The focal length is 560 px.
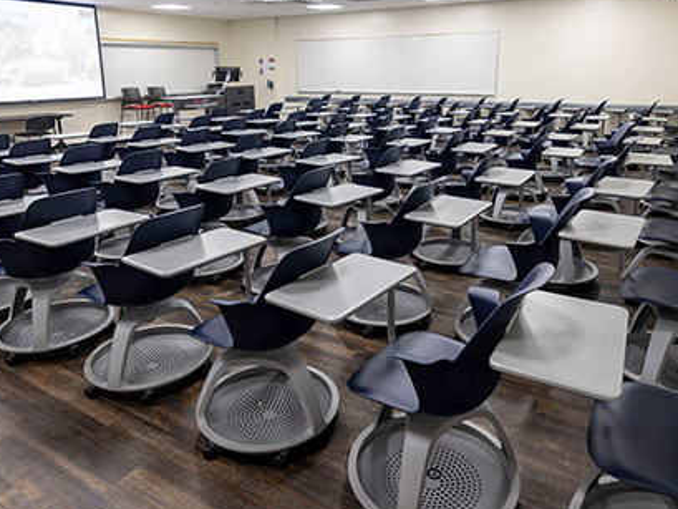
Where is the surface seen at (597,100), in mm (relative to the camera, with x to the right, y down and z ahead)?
(5428, -3242, 11726)

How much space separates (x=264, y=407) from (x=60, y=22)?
458 inches

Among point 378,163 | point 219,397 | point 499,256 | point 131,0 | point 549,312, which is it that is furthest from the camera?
point 131,0

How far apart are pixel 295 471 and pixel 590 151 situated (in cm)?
906

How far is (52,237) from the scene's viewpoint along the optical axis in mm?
2999

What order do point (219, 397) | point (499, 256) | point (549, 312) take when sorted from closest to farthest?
point (549, 312), point (219, 397), point (499, 256)

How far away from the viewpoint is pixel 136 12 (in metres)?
13.4

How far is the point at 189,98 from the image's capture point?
14141mm

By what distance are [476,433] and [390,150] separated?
3327mm

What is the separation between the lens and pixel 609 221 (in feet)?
10.7

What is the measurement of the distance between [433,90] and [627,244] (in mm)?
11536

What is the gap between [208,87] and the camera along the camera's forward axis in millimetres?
15008

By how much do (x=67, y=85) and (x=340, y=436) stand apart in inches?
462

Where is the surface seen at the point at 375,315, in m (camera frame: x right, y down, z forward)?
(0.24, 0.41, 3.73)

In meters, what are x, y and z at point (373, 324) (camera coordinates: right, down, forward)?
(0.22, 0.44, 3.59)

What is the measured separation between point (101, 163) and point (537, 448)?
16.6ft

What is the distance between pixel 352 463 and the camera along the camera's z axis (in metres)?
2.29

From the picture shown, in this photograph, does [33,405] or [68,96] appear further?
[68,96]

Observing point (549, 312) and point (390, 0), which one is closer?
point (549, 312)

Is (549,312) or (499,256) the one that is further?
(499,256)

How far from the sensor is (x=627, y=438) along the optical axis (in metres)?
1.70

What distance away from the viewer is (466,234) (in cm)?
553

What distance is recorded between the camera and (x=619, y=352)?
5.70 feet
